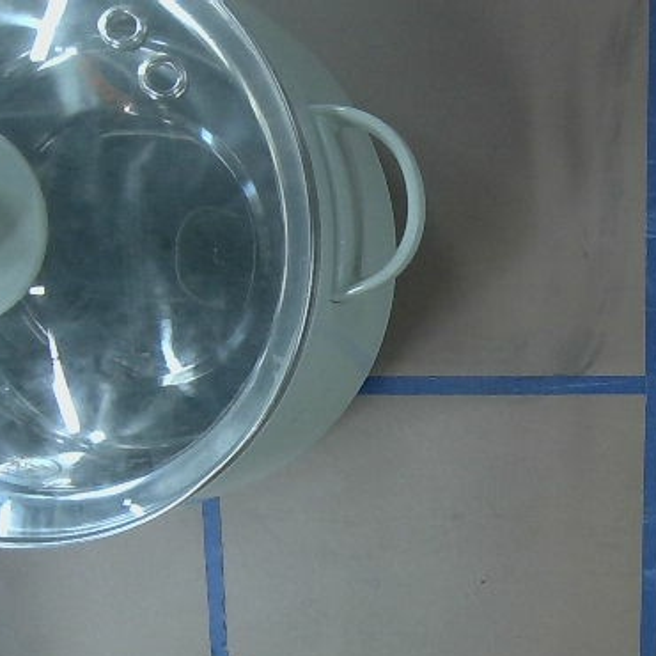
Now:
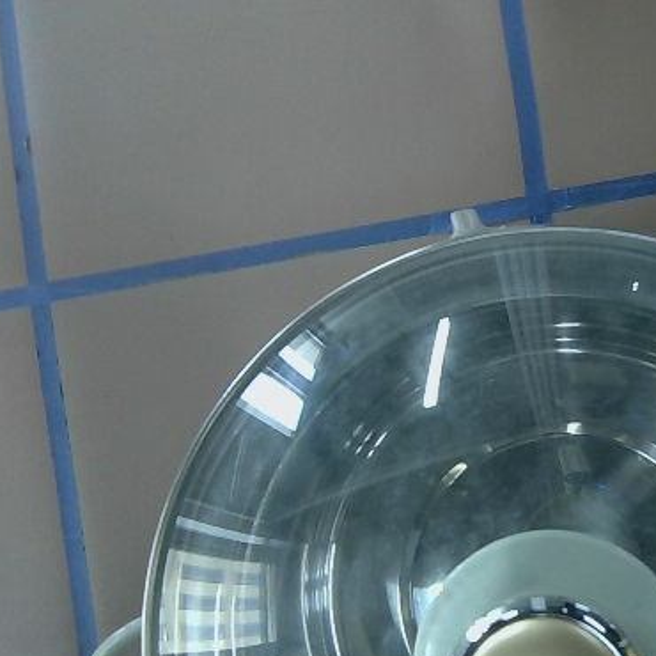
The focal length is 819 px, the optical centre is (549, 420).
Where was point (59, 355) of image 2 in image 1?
out of view
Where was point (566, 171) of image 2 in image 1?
out of view
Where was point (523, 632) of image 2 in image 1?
out of view
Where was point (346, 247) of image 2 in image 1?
out of view
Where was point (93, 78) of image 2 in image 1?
out of view
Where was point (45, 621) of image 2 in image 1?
out of view
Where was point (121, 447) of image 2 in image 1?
out of view
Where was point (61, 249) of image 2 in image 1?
out of view
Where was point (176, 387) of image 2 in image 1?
out of view
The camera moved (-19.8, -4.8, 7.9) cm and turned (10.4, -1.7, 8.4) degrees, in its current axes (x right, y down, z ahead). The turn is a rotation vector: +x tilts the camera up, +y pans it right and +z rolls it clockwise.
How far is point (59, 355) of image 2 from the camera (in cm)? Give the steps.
In image 1: out of view, so can't triangulate
Depth by eye ≈ 38.8 cm
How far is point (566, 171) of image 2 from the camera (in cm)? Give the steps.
In image 1: out of view, so can't triangulate
Depth by eye ≈ 37.1 cm
